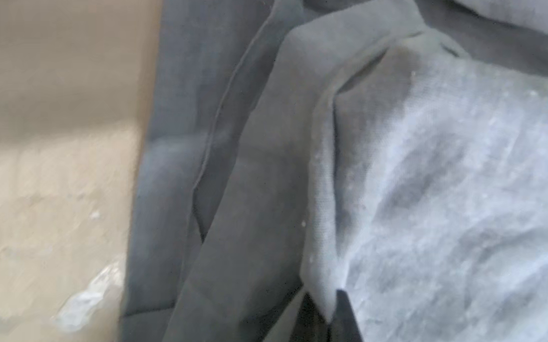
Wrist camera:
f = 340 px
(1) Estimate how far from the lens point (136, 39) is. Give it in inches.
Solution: 5.3 in.
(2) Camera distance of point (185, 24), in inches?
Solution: 5.3 in from the camera.
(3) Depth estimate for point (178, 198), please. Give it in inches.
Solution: 6.3 in, roughly.
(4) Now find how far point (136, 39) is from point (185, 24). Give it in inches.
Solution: Approximately 0.8 in.
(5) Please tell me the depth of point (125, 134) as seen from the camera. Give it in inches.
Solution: About 5.7 in from the camera.
